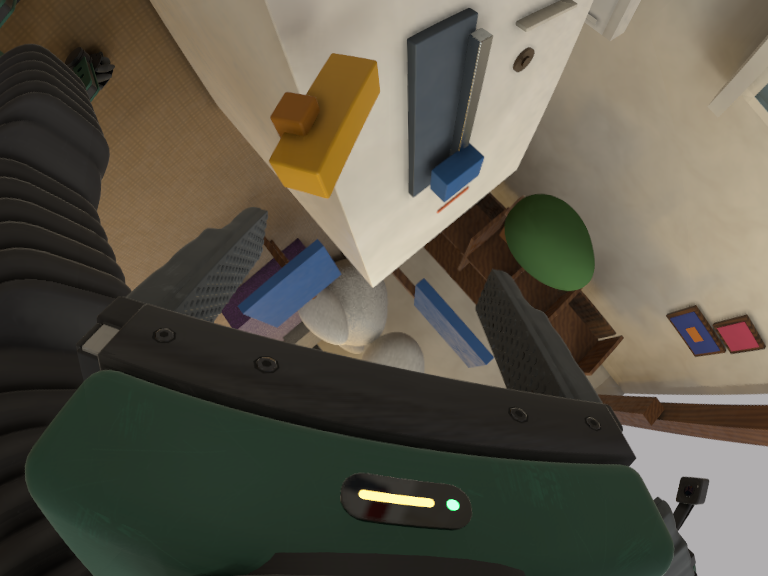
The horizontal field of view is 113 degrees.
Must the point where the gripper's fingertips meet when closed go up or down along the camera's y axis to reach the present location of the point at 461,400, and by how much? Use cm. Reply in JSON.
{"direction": "down", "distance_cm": 3.5}

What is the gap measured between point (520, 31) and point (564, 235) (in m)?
1.050

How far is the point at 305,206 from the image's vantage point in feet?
3.318

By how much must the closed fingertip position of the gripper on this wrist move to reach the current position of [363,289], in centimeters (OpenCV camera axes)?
(-14.9, 2.4, 269.7)

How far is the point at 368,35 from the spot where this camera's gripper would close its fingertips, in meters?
0.229

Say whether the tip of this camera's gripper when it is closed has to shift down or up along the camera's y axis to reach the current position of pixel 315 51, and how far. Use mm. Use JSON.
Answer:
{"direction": "up", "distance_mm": 175}

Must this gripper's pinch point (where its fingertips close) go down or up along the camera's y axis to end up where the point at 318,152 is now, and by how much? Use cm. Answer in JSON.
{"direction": "up", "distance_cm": 6.5}

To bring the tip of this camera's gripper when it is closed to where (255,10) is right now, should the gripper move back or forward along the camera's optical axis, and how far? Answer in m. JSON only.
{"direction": "forward", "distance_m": 0.039}

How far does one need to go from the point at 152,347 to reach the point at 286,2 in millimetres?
254

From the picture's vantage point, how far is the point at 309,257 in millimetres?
1571

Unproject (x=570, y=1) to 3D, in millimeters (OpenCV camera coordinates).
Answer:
(270, -415, 410)

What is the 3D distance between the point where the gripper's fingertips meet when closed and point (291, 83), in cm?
20.7

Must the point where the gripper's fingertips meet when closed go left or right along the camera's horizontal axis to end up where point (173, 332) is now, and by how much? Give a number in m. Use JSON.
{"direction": "left", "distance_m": 0.036}

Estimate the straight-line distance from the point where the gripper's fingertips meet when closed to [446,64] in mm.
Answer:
308

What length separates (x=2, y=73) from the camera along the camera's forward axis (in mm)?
314

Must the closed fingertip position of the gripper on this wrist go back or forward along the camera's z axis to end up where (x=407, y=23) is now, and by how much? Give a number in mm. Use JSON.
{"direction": "forward", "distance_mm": 116}

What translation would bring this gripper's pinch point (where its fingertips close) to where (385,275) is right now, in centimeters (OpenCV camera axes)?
(0.7, -1.9, 81.2)

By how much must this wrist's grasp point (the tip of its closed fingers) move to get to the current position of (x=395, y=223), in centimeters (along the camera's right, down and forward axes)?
(2.5, -11.0, 54.7)

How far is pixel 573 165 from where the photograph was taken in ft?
7.808

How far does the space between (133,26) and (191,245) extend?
1.107 meters
